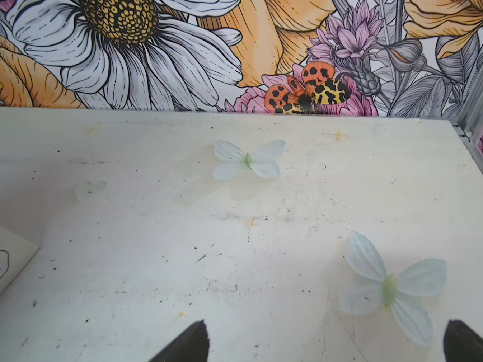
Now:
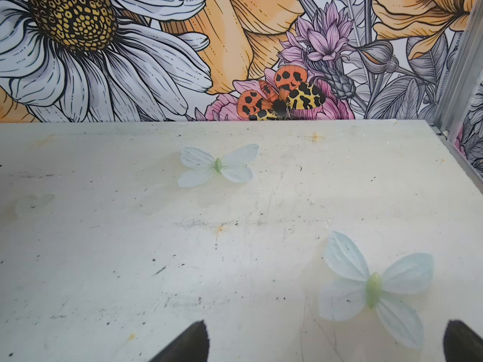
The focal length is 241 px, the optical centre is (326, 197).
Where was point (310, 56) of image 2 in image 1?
[338, 53]
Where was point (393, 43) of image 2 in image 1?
[422, 42]
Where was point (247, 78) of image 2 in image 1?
[276, 73]
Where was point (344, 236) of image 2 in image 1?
[364, 237]
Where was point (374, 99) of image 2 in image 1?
[399, 96]
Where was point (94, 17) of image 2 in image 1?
[137, 12]
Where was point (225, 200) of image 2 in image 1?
[256, 195]
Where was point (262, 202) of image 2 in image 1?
[289, 199]
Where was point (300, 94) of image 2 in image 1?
[326, 90]
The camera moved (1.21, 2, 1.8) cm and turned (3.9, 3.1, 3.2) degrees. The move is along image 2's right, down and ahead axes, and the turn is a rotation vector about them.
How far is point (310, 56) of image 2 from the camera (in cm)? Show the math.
Match in image 1: (338, 53)
Lens distortion: small, but non-square pixels can throw off triangulation
Depth ≈ 38.1 cm
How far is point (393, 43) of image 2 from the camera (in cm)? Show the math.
Match in image 1: (422, 42)
Lens distortion: small, but non-square pixels can throw off triangulation
Depth ≈ 38.3 cm
